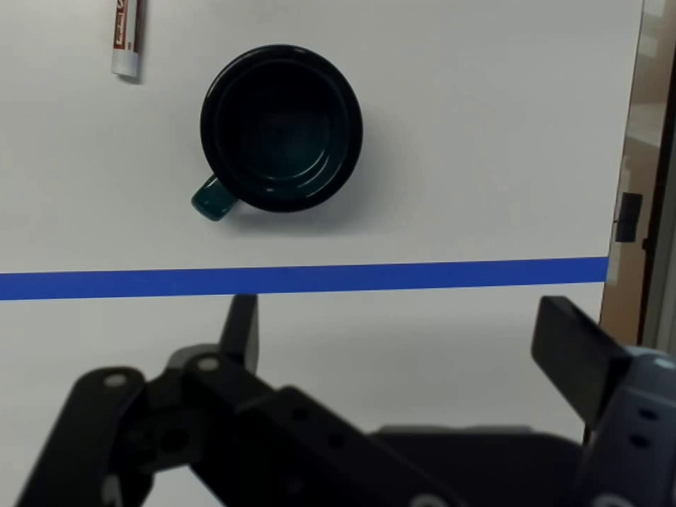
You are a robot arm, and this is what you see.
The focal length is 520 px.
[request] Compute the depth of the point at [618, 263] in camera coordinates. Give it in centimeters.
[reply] 132.9 centimeters.
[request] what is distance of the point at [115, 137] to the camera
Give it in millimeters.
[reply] 393 millimeters.
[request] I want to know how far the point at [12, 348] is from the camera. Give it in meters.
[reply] 0.424 meters.
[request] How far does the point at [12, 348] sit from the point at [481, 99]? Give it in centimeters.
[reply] 44.6 centimeters.
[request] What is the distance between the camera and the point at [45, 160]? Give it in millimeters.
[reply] 389 millimeters.
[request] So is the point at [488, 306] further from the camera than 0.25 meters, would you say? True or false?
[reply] True.
